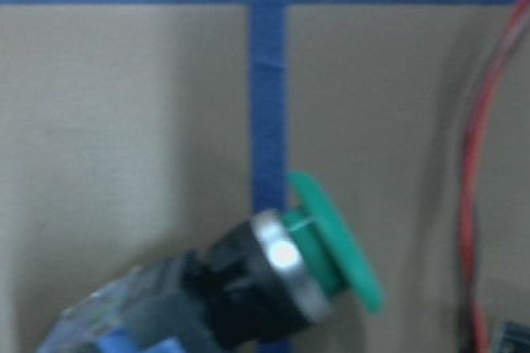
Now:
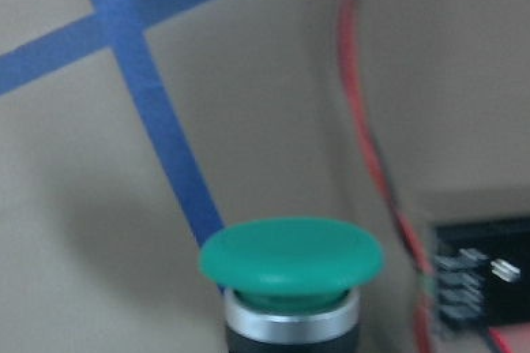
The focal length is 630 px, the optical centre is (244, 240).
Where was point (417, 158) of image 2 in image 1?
[499, 247]
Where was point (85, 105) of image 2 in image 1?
[193, 54]
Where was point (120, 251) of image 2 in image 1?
[162, 223]
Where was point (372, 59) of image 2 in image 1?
[495, 130]
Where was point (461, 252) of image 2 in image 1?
out of view
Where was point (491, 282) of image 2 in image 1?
out of view
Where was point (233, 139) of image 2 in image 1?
[330, 153]
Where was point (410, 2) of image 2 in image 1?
out of view
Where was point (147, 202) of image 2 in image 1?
[214, 182]
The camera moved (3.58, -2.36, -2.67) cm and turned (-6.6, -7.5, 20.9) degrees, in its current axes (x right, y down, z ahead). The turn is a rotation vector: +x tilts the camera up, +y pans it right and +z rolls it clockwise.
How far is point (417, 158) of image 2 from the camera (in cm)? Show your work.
In image 1: (499, 247)
Lens distortion: small
Without the rotation = (499, 247) rotated by (6.6, 7.5, -20.9) degrees = (574, 59)
Disparity in x = 574 − 417 = 157 px
Pixels from centre = 574 − 244 = 330 px
Depth = (focal length × move right − pixels from centre × move ahead) ÷ disparity = (630 × 3.58 − 330 × (-2.67)) ÷ 157 = (2255.4 − (-881.1)) ÷ 157 = 3136.5 ÷ 157 = 20.0 cm
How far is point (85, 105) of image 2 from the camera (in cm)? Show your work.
In image 1: (193, 54)
Lens distortion: small
Without the rotation = (193, 54) rotated by (6.6, 7.5, -20.9) degrees = (195, -8)
Disparity in y = -8 − 105 = -113 px
Pixels from centre = -8 − 240 = -248 px
Depth = (focal length × move down − pixels from centre × move ahead) ÷ disparity = (630 × (-2.36) − (-248) × (-2.67)) ÷ (-113) = (-1486.8 − 662.16) ÷ (-113) = -2148.96 ÷ (-113) = 19.0 cm
